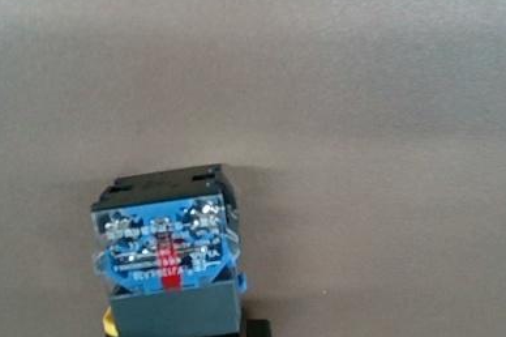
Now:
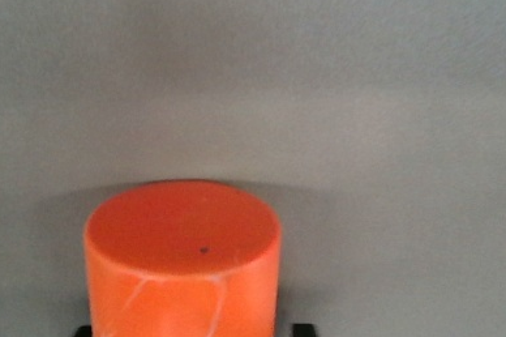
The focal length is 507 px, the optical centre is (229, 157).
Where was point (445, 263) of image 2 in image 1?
out of view
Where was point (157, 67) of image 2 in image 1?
out of view
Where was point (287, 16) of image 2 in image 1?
out of view
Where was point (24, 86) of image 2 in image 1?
out of view
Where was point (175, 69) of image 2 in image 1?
out of view
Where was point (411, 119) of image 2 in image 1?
out of view
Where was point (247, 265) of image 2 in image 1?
out of view
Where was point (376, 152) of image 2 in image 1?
out of view
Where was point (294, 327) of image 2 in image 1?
on the gripper
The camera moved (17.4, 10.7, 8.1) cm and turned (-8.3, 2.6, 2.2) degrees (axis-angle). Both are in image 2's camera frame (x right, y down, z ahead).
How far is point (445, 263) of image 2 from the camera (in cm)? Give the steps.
In image 1: out of view, so can't triangulate
Depth by eye ≈ 15.9 cm
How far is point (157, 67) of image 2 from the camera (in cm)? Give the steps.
In image 1: out of view, so can't triangulate
Depth by eye ≈ 12.7 cm
